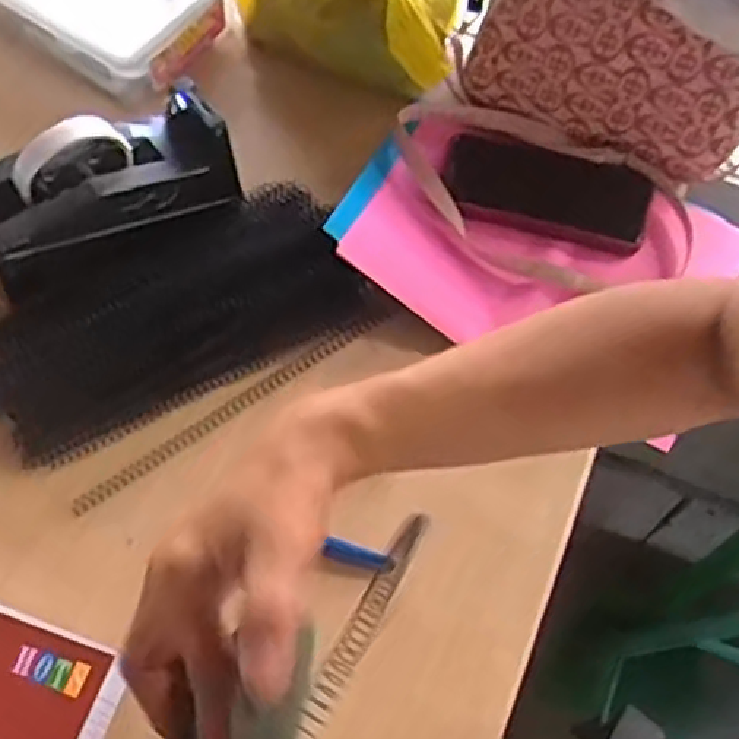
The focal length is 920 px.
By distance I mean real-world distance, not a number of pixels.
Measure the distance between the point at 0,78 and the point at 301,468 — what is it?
62.3 cm

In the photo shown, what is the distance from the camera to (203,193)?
696mm

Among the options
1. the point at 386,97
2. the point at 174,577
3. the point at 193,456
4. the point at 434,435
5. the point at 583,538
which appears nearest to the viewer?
the point at 174,577

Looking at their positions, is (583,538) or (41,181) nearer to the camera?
(41,181)

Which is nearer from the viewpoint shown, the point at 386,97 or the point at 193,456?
the point at 193,456

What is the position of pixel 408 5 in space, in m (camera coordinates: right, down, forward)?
(0.029, -0.291, 0.754)

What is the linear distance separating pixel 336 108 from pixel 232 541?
60.0 centimetres

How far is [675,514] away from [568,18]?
0.863 metres

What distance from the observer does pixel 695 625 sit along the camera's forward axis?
129.6 centimetres

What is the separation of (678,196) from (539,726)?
2.964 feet

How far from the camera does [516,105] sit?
2.627 ft

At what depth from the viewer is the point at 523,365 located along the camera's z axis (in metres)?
0.401

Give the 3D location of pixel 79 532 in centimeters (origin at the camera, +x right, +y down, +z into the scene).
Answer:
(-19.6, 11.0, 60.6)

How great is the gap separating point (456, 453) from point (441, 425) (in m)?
0.016

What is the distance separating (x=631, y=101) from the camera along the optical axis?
2.510 ft

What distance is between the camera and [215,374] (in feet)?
2.217

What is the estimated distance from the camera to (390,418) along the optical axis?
387 millimetres

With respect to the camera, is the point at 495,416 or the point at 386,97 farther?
the point at 386,97

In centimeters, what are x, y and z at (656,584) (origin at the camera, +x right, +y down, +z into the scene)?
(44.5, 34.0, 147.7)

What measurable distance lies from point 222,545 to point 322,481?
0.048m

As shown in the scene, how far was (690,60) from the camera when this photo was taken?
0.723 metres

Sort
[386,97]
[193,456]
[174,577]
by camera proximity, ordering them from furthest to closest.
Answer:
[386,97] → [193,456] → [174,577]

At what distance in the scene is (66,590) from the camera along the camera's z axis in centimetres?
58.6
